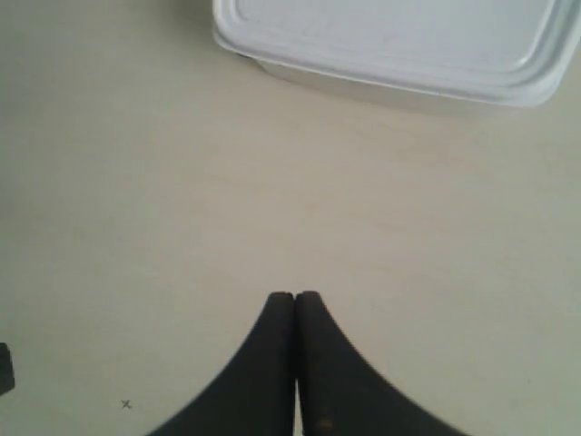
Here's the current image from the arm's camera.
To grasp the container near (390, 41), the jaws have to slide right.
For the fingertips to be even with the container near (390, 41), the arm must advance 0.147 m.
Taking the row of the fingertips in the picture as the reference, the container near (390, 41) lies above it.
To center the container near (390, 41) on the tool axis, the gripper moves 0.053 m to the right and 0.069 m up.
